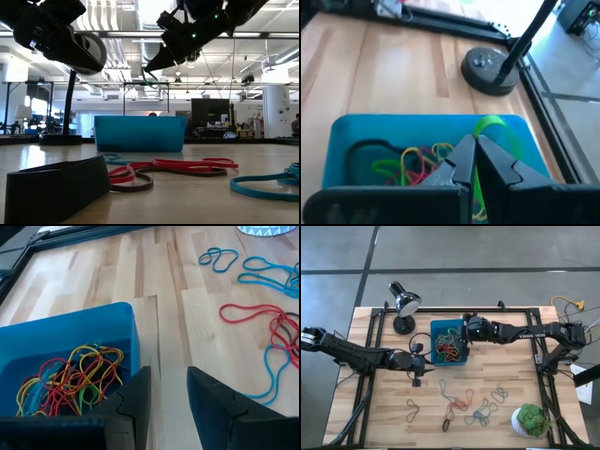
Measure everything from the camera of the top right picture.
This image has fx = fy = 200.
**Which sits further from the lens, pixel (340, 73) or the bin at (355, 134)?**
pixel (340, 73)

**Which sits further from the lens, pixel (388, 38) or pixel (464, 19)?**
pixel (464, 19)

**Which sits further from the lens, pixel (432, 123) or pixel (370, 90)?**
pixel (370, 90)

**Which sits further from the lens, pixel (332, 93) or pixel (424, 46)?**
pixel (424, 46)

**What distance separates pixel (432, 123) from the bin at (355, 134)? A rough figure will do.**
97 millimeters

